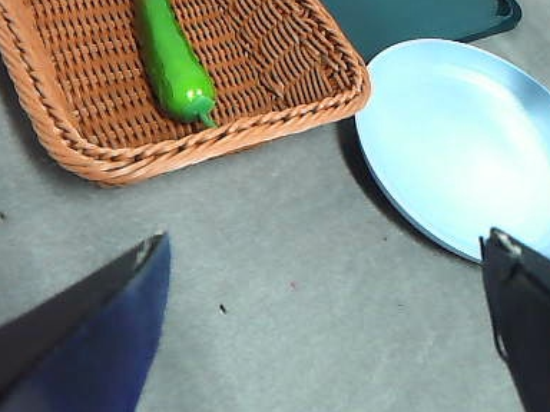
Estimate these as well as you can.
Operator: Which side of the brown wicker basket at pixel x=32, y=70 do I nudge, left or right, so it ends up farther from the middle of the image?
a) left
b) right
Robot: b) right
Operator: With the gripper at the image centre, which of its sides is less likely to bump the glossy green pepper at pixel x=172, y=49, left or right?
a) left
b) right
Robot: b) right
